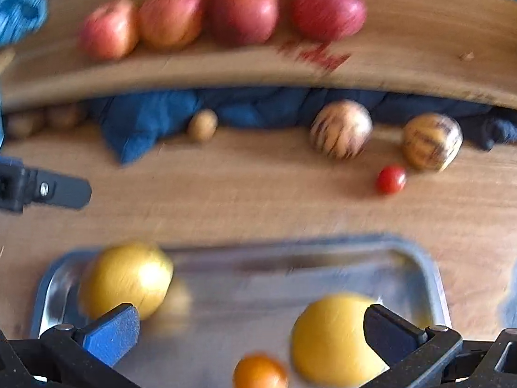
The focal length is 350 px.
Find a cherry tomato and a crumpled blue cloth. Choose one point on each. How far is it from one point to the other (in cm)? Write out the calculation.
Cherry tomato: at (390, 179), depth ≈ 27.3 cm
Crumpled blue cloth: at (153, 117), depth ≈ 31.1 cm
Offset in the image plane ≈ 21.7 cm
Depth offset = 31.1 − 27.3 = 3.8 cm
Total distance = √(offset in the image plane² + depth offset²) = √(21.7² + 3.8²) = 22.0 cm
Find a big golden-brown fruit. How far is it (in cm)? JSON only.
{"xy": [126, 278], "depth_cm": 20.2}
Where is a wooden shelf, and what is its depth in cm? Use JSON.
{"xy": [456, 42], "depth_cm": 29.8}
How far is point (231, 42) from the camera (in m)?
0.287
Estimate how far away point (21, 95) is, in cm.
30.4
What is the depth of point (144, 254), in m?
0.213
